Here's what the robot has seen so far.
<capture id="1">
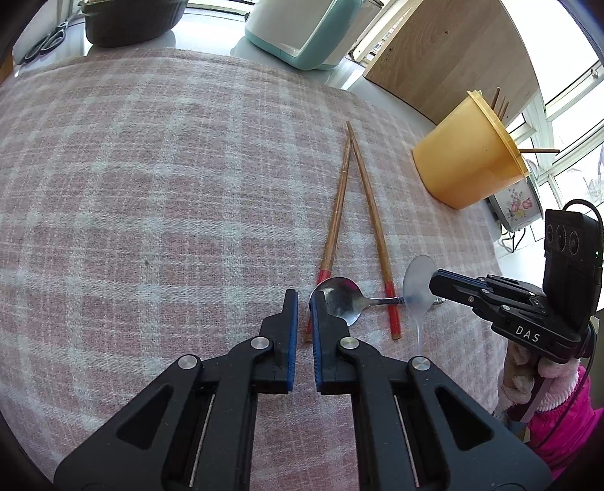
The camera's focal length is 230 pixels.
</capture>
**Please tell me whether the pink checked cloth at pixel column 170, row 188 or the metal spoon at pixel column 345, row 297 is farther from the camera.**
metal spoon

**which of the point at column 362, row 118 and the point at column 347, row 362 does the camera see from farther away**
point at column 362, row 118

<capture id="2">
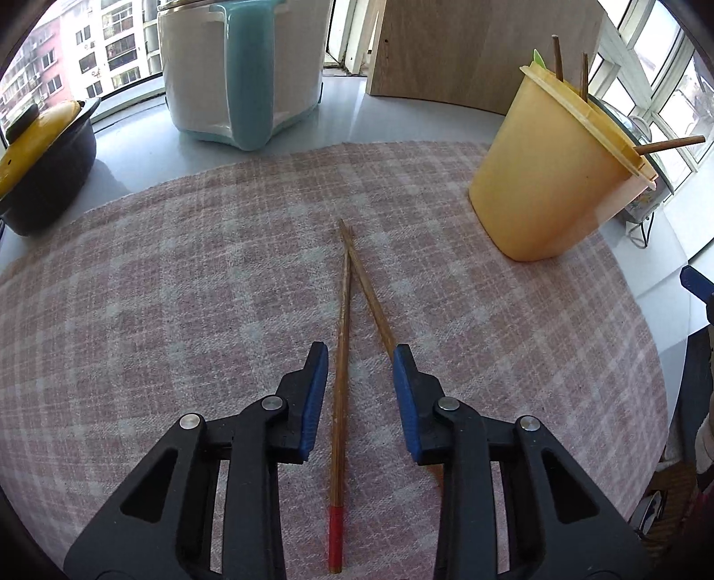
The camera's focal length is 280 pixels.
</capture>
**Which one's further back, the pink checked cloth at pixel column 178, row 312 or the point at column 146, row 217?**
point at column 146, row 217

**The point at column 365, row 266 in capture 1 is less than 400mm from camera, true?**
Yes

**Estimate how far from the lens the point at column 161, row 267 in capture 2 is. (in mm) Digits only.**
149

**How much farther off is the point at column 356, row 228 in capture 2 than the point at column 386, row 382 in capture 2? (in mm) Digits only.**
44

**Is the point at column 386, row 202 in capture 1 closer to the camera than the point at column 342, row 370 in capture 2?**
No

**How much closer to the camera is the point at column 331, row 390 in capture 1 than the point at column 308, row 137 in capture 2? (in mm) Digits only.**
171

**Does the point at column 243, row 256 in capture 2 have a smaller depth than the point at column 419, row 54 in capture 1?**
Yes

